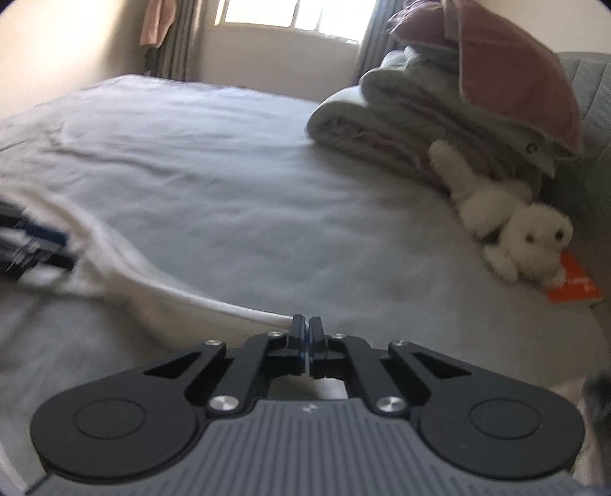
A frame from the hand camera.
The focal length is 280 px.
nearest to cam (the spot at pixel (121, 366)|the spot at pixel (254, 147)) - the spot at pixel (121, 366)
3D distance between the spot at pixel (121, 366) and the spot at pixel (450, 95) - 24.1 inches
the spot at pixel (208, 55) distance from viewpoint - 78.4 inches
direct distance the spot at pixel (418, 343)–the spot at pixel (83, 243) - 13.4 inches
